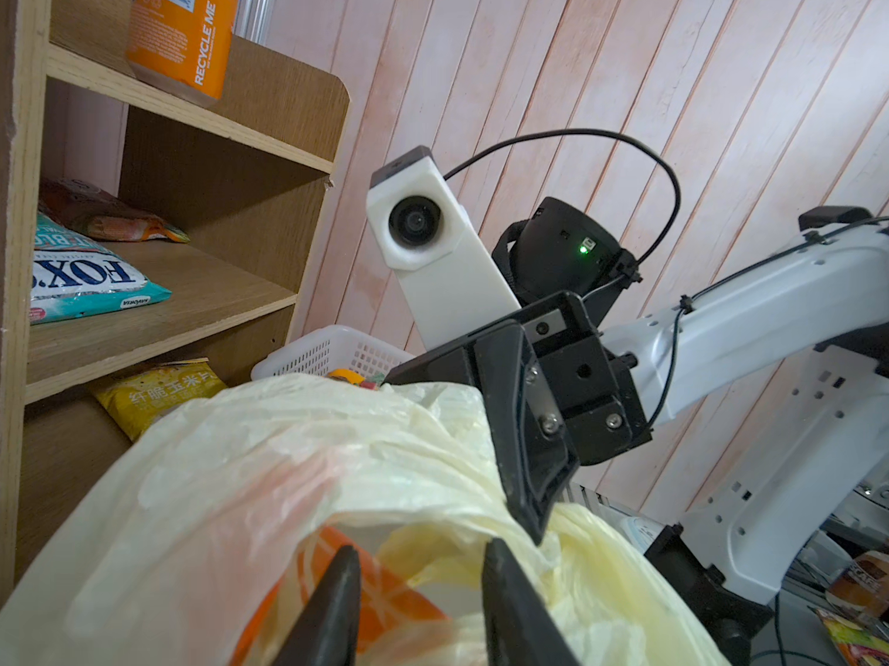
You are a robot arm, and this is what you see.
Q: For alignment with the yellow packet seen at (140, 396), would you move the gripper left or right? Reply in plain English.
A: Left, that's it.
Q: Do you know how far the fingertips are from the plastic carrier bag seen at (421, 481)? Reply in plain English.
A: 17 millimetres.
Q: Compute the distance along the gripper's forward axis from the finger tips to the yellow packet seen at (140, 396). Reply in plain English.
A: 289 millimetres ahead.
